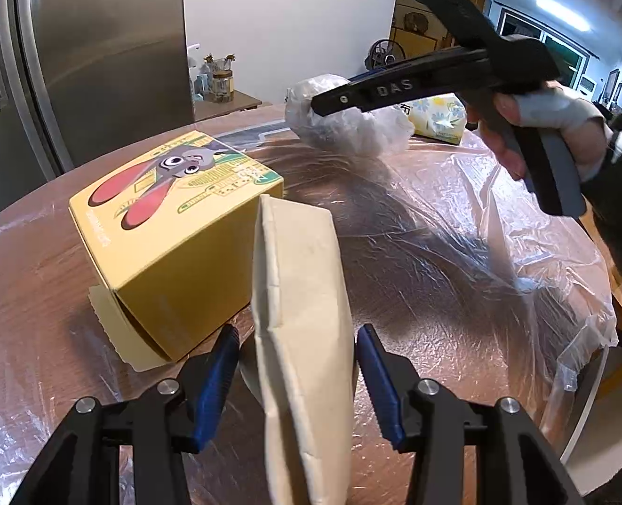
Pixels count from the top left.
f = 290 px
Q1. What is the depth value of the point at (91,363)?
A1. 12.4 centimetres.

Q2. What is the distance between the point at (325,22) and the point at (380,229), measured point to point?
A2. 212.1 centimetres.

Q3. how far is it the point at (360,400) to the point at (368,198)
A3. 16.2 centimetres.

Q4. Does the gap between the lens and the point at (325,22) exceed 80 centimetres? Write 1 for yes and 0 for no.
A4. 1

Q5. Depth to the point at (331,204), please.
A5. 22.8 centimetres.

